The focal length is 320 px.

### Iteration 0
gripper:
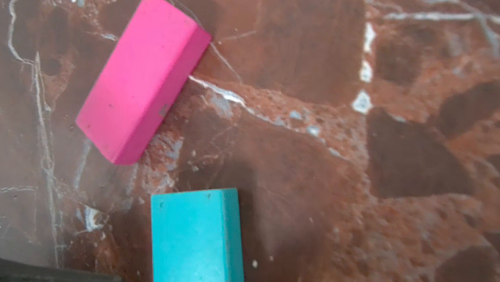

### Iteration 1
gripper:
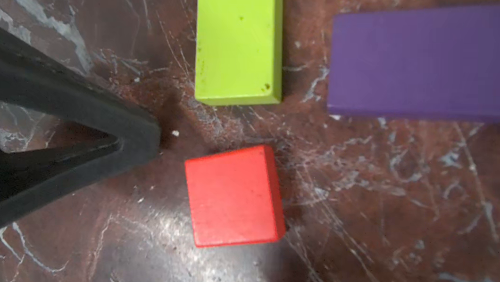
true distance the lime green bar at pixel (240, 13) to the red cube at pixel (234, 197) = 6.0 cm
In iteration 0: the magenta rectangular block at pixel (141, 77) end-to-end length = 6.0 cm
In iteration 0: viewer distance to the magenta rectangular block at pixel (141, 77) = 12.3 cm
